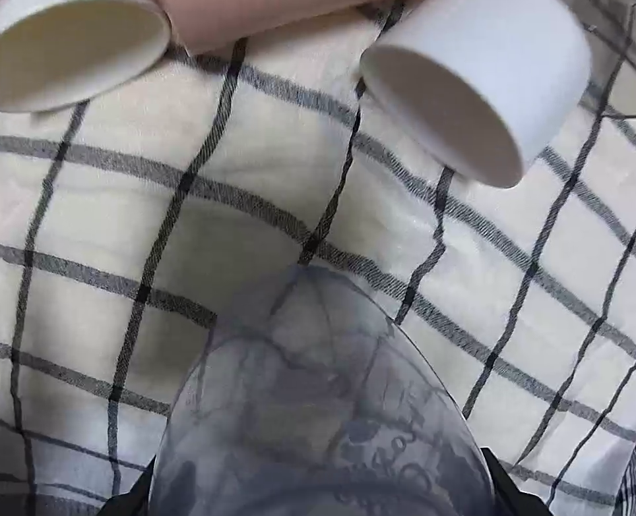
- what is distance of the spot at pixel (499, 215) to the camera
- I'd say 176 mm.
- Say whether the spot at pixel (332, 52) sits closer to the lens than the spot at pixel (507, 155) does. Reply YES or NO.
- NO
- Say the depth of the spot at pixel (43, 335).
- About 163 mm from the camera.
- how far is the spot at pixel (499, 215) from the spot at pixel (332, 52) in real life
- approx 103 mm
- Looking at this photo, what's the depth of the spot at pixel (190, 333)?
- Looks like 171 mm.
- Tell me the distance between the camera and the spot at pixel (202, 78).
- Its depth is about 152 mm.
